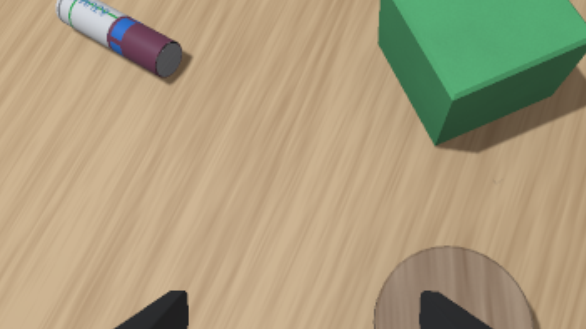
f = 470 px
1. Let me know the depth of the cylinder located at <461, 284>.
15.7 cm
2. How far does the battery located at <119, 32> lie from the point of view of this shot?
22.2 cm
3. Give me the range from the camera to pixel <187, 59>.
23.4 cm
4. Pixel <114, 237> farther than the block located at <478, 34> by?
4.2 cm
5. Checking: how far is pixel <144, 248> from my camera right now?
20.4 cm
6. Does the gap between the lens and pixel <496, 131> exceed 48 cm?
no
